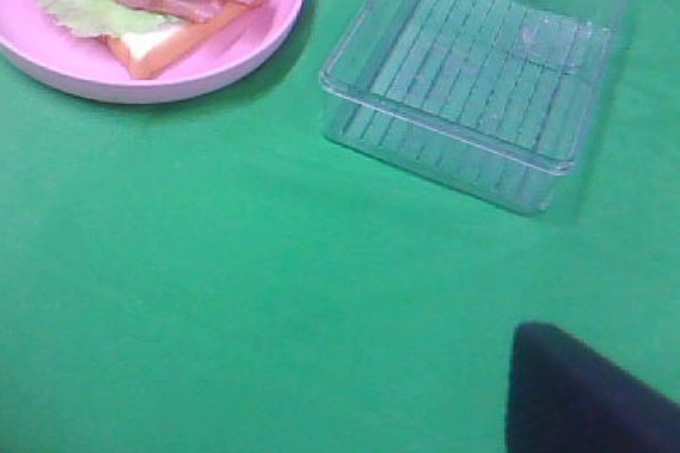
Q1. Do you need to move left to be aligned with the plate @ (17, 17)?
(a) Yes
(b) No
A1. (a)

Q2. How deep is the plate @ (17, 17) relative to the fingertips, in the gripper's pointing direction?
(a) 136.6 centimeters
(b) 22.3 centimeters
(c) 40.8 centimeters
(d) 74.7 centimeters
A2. (c)

